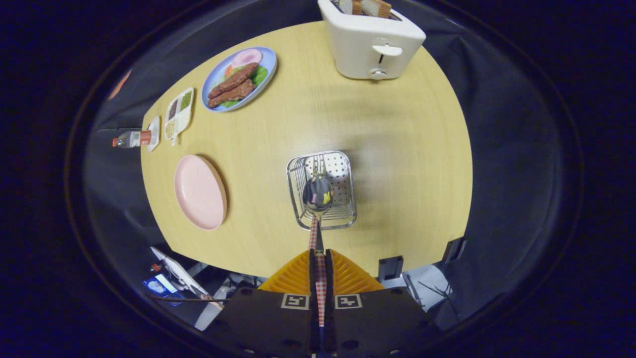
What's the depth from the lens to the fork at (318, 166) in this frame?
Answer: It's roughly 0.270m from the lens.
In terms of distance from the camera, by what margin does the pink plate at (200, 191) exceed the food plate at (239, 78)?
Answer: Looks like 0.102m.
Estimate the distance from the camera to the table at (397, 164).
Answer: Its depth is about 0.275m.
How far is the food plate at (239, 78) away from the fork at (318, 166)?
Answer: Looks like 0.271m.
